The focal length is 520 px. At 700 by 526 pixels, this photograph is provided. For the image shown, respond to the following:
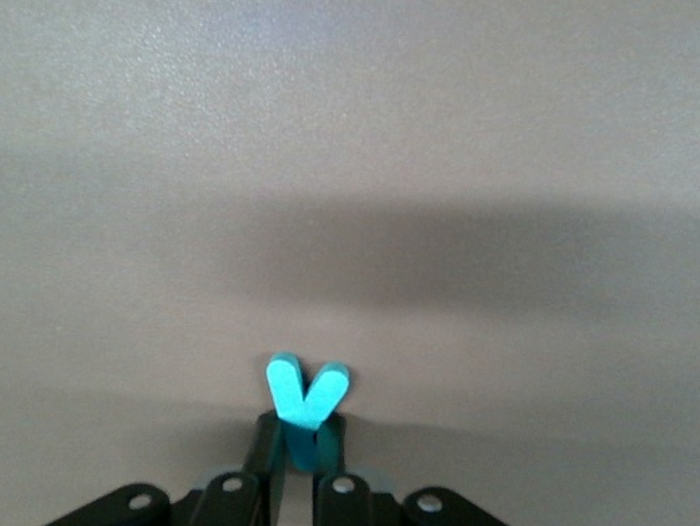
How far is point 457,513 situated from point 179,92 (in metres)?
0.125

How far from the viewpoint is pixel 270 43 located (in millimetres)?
138

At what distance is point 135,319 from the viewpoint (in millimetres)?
154

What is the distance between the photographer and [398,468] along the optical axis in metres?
0.161

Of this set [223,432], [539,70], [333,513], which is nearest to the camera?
[333,513]

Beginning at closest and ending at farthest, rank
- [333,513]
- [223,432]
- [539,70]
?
[333,513]
[539,70]
[223,432]

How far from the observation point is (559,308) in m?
0.150

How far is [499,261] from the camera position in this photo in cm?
14.8

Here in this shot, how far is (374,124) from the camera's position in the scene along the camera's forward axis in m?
0.142

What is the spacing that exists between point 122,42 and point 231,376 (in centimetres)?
10.0

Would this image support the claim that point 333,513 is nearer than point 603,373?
Yes

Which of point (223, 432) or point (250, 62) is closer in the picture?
point (250, 62)

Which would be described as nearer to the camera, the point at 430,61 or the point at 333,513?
the point at 333,513

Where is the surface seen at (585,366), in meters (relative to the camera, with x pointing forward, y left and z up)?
(0.153, -0.069, -0.030)

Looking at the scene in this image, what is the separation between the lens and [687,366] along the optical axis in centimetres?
15.3

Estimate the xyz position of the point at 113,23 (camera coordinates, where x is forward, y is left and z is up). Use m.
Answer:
(0.138, 0.064, 0.065)

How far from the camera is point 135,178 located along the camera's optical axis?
14.6 cm

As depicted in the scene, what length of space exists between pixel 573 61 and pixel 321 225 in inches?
3.15

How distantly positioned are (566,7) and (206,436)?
0.523 feet

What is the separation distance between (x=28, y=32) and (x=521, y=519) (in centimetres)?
20.4

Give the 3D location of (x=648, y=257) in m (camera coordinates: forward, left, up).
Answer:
(0.147, -0.084, 0.002)

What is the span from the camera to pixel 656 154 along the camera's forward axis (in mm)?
141
